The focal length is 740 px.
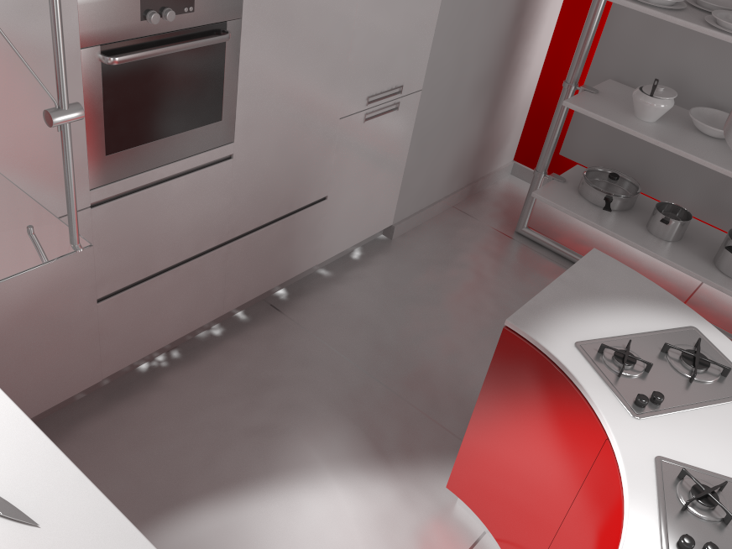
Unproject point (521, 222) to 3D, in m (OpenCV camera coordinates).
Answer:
(0.89, -0.30, 4.27)

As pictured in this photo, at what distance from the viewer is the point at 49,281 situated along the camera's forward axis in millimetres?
2354

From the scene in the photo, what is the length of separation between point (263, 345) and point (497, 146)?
2155 mm

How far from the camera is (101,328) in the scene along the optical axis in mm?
2648

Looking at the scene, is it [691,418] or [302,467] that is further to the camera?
[302,467]

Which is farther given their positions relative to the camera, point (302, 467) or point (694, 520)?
point (302, 467)

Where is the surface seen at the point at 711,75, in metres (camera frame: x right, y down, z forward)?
(1.69, -0.97, 3.67)

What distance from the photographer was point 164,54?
7.30 ft

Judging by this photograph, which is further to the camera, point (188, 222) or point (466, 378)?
point (466, 378)

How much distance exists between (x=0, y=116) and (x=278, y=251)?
149cm

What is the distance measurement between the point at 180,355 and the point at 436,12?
6.15ft

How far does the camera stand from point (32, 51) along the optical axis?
6.34ft

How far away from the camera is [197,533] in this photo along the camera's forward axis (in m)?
2.44

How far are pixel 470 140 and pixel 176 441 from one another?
2.42 m

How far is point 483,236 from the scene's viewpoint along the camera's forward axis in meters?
4.25

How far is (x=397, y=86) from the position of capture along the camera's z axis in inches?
133

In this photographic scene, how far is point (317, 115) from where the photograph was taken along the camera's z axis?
119 inches

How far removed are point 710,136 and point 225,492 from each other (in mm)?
2691

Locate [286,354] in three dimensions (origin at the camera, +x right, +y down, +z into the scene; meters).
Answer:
(-0.34, 0.35, 3.20)

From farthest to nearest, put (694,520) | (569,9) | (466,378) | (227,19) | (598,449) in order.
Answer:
(569,9)
(466,378)
(227,19)
(598,449)
(694,520)

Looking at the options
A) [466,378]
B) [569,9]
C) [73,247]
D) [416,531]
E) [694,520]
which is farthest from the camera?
[569,9]

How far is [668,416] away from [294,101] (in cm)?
174

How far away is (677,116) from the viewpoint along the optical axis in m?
3.65
